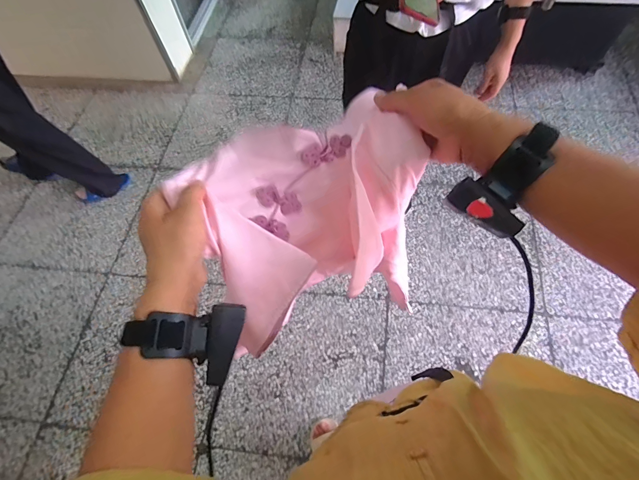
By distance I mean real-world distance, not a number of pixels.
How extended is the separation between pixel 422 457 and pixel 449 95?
30.4cm

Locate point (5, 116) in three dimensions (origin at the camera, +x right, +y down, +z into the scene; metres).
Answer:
(-1.110, -0.435, 1.209)

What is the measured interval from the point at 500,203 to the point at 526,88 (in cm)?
193.8

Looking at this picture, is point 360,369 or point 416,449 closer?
point 416,449

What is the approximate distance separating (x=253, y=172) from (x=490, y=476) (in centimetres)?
32.9

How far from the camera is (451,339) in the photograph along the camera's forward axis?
4.256 feet

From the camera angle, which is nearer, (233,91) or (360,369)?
(360,369)

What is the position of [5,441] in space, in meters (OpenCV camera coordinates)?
(-1.096, 0.703, 1.193)

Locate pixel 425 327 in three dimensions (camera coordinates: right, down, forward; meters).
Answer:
(0.409, 0.337, 1.324)

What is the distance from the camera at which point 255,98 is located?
192.8cm

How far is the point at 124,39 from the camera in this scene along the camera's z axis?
1883mm

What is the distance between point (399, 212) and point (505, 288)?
1.173 metres

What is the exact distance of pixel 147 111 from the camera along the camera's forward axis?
1.900m

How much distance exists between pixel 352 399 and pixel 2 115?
158.3cm

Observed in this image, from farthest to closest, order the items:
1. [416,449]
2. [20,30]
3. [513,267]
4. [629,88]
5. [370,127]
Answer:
[629,88] → [20,30] → [513,267] → [370,127] → [416,449]

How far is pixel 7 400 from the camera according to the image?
1250 mm

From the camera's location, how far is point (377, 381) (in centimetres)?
124.4

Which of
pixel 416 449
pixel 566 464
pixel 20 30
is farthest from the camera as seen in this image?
pixel 20 30

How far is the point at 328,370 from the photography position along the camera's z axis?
127.2 cm

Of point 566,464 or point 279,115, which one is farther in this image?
point 279,115

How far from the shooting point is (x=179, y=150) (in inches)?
70.27

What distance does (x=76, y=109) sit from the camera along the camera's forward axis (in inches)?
76.24
